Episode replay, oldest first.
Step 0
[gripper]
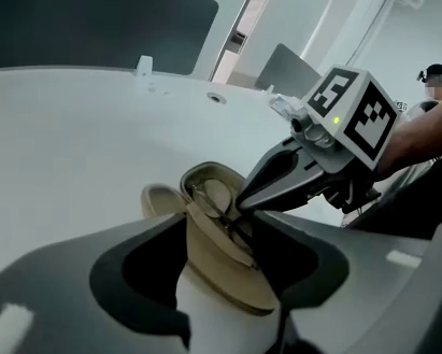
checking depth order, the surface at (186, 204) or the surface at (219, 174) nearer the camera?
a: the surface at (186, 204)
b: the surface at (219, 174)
a
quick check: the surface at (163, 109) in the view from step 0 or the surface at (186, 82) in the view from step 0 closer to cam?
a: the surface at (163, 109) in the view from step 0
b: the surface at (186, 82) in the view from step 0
a
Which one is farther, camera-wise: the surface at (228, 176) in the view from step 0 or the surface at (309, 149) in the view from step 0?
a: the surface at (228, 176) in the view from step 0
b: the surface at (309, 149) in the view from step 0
a
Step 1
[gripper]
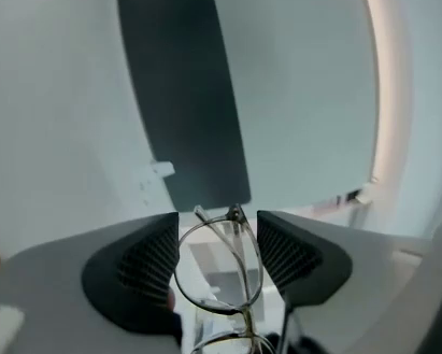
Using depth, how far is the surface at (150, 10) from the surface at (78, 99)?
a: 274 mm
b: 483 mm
a
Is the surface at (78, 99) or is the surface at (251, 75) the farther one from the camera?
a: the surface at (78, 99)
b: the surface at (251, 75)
b
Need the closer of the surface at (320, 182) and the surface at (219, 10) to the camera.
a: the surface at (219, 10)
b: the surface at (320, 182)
a
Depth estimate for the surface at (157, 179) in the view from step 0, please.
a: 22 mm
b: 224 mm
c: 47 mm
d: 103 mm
b
